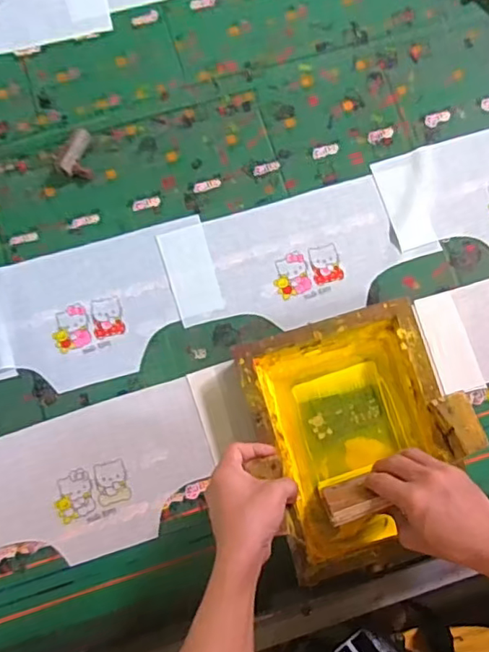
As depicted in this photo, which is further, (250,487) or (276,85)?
(276,85)

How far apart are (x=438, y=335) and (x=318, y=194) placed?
230mm

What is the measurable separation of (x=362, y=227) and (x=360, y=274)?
6.1cm

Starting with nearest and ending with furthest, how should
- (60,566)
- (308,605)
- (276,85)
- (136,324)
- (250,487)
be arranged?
1. (250,487)
2. (308,605)
3. (60,566)
4. (136,324)
5. (276,85)

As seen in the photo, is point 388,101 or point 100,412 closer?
point 100,412

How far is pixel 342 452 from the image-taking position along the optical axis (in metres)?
0.60

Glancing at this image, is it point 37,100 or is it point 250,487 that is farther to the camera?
point 37,100

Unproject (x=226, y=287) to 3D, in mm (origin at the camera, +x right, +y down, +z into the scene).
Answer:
(-15, -38, 698)

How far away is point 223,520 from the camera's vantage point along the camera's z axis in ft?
1.57

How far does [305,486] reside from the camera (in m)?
0.59

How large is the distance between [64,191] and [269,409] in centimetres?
38.3

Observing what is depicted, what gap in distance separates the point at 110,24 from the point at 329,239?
1.356 feet

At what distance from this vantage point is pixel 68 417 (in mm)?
666

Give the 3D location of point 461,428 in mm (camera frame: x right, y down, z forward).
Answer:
(224, 105, 531)

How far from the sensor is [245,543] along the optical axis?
1.496 feet

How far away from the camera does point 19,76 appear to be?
0.85 metres

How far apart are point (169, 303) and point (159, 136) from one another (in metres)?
0.22

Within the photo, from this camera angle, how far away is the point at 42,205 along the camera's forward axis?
30.71 inches

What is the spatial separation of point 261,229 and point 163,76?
248mm

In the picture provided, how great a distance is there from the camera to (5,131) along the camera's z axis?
0.83 m

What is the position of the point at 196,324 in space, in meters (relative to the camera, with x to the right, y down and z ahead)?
(-0.051, 0.006, 0.686)

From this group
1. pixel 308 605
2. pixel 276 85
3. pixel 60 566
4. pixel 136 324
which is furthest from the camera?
pixel 276 85

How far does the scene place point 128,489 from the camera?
2.051 ft
